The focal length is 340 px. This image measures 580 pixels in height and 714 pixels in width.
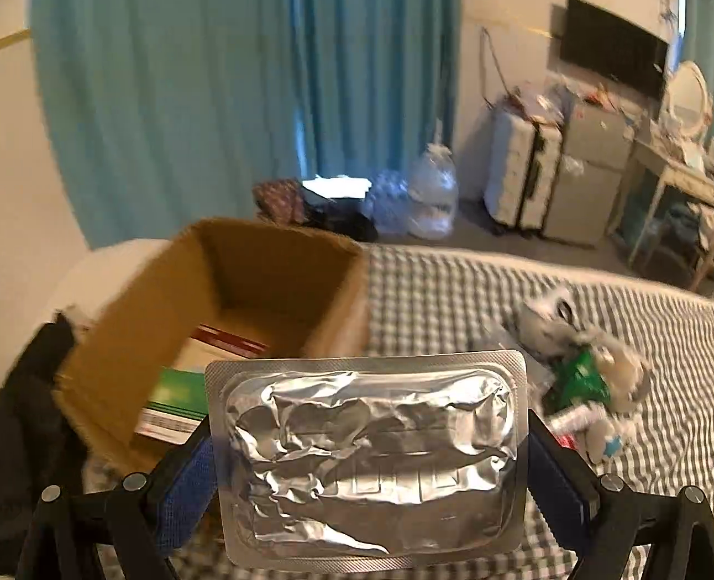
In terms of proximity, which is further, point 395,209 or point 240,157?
point 395,209

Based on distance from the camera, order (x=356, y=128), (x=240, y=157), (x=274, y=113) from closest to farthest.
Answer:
(x=240, y=157) < (x=274, y=113) < (x=356, y=128)

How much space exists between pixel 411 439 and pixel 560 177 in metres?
1.761

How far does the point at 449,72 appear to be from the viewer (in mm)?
1573

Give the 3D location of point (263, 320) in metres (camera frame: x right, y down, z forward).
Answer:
(-0.121, 0.038, 0.429)

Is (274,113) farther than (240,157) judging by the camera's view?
Yes

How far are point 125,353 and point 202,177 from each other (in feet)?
3.073

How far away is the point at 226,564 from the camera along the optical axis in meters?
0.220

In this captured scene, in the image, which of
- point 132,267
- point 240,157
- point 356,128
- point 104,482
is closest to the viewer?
point 104,482

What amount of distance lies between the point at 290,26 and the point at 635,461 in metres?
2.174

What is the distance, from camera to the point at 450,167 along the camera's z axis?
147.4 centimetres

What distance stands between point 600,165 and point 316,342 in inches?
70.35

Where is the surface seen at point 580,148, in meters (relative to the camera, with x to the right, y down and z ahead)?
(1.067, -0.712, 1.292)

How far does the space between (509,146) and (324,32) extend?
120.5 centimetres

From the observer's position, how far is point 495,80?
1.512 metres

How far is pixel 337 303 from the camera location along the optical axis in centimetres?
26.0

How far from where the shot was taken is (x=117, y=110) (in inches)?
24.61

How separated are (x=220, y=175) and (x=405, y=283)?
100.3 centimetres

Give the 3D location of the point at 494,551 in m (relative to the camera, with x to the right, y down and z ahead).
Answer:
(0.041, 0.078, 0.073)

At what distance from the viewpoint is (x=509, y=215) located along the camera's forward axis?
162.6 cm

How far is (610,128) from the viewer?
3.904ft

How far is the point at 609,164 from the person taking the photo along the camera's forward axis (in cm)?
129.7

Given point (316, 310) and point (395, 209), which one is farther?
point (395, 209)
